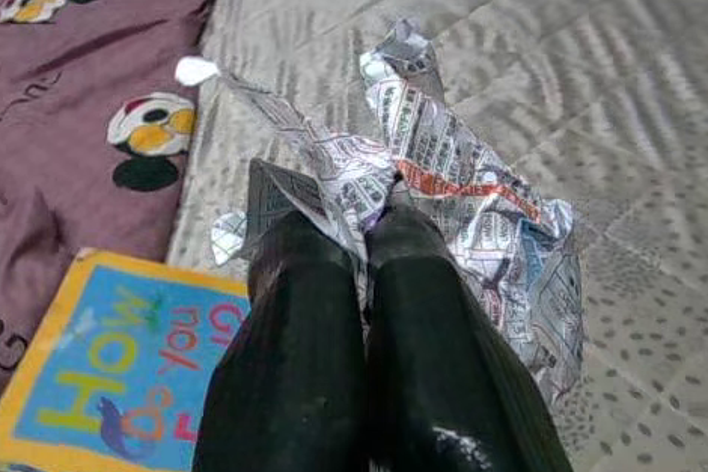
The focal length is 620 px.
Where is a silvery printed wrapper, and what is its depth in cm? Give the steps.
Pixel: (505, 232)
Edges: (384, 41), (580, 338)
Span in pixels = sqrt((580 - 384)^2 + (338 - 41)^2) = 356 px
True span ≈ 7.2 cm
Distance from the camera = focal length * true span / span in pixels = 620 * 7.2 / 356 = 12.5 cm
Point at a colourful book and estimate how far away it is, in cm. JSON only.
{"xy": [97, 413], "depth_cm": 39.1}
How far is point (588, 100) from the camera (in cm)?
59.8
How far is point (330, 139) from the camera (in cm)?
12.0
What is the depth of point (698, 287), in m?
0.448
